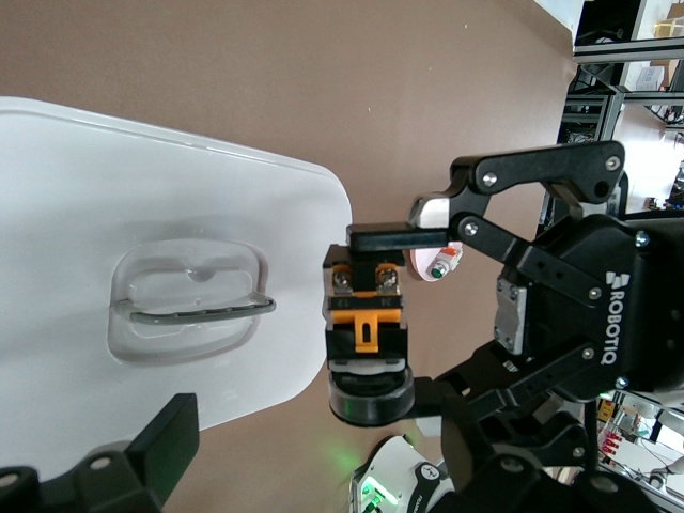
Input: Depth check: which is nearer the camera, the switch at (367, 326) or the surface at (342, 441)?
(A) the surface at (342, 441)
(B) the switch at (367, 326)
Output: B
